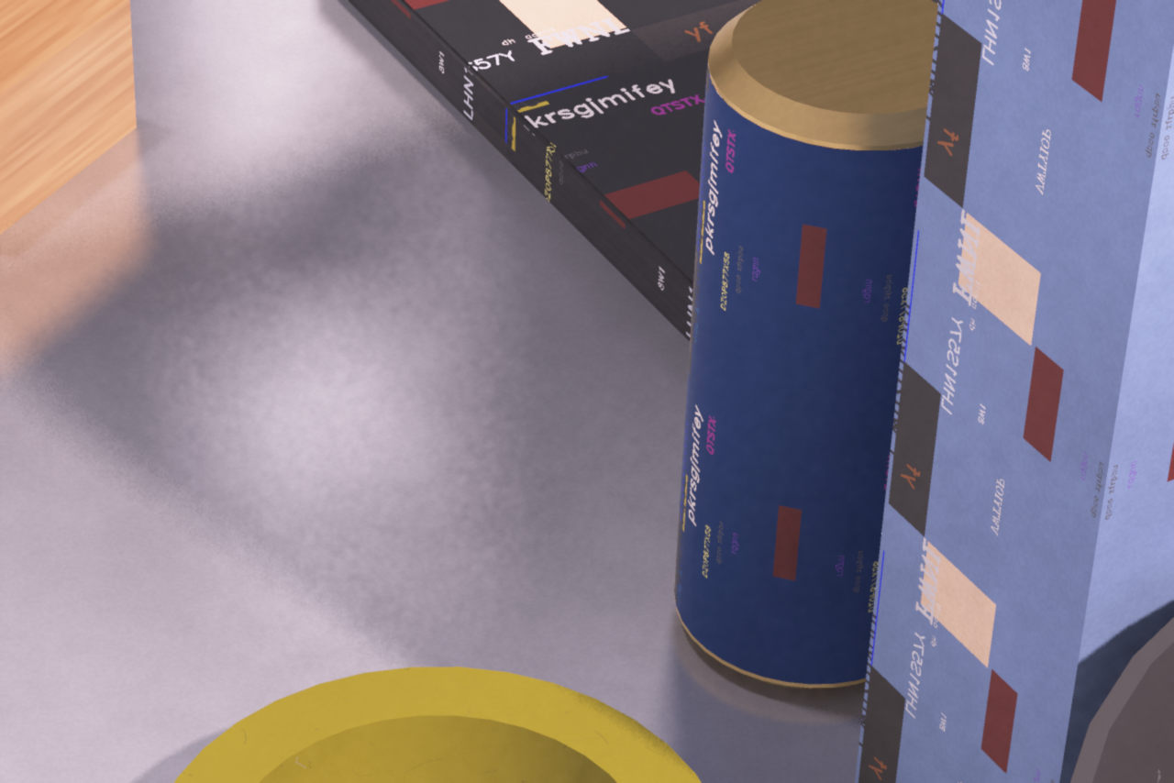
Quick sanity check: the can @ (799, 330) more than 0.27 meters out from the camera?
yes
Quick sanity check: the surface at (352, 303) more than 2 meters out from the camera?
no
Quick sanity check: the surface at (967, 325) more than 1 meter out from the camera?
no
